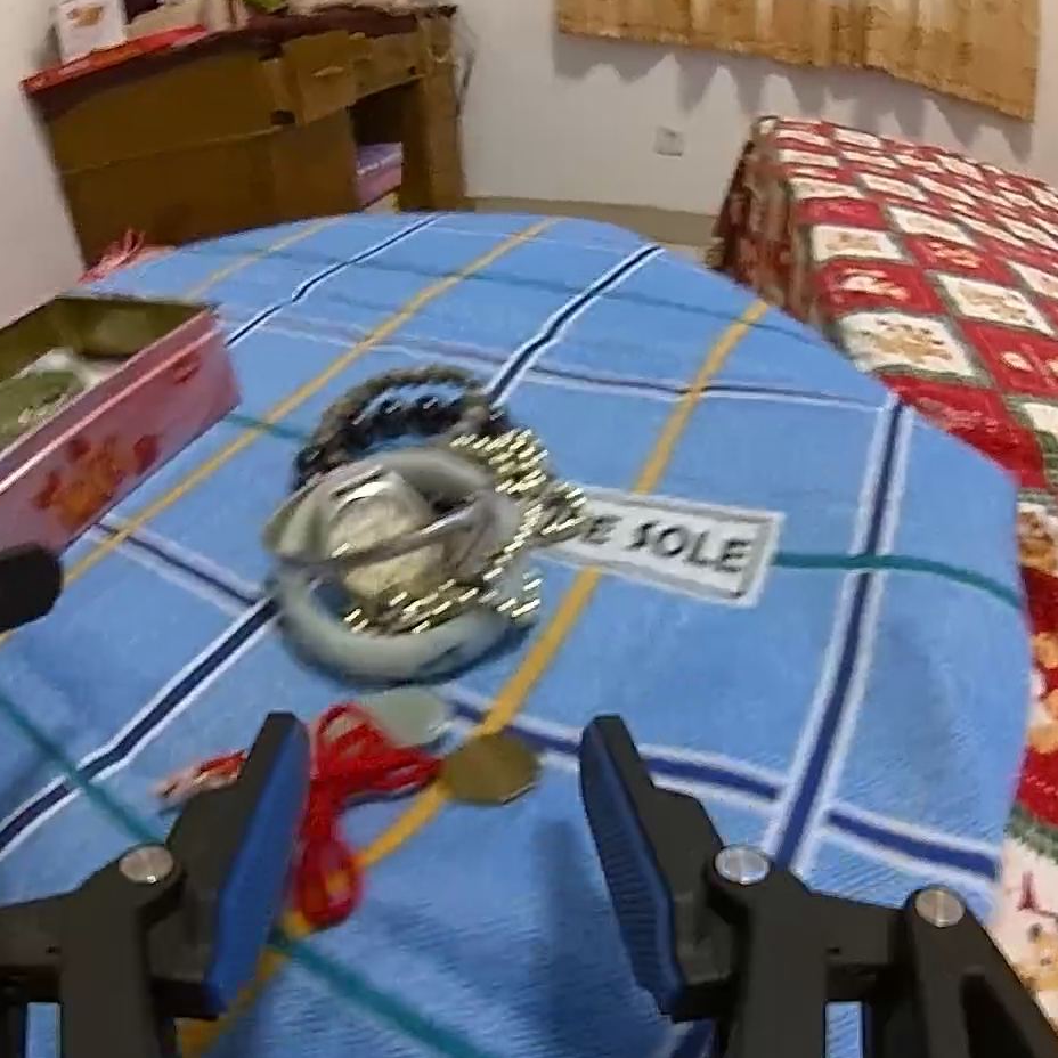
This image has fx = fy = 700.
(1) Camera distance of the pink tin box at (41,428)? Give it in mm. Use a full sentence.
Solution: The distance between the camera and the pink tin box at (41,428) comes out to 222 millimeters.
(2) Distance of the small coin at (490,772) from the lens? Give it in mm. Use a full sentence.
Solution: The small coin at (490,772) is at a depth of 157 millimeters.
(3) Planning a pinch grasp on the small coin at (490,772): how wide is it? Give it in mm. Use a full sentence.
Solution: For the small coin at (490,772), the width is 23 millimeters.
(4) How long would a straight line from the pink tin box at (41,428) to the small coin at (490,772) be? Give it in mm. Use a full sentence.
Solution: The segment joining the pink tin box at (41,428) and the small coin at (490,772) has a length of 194 millimeters.
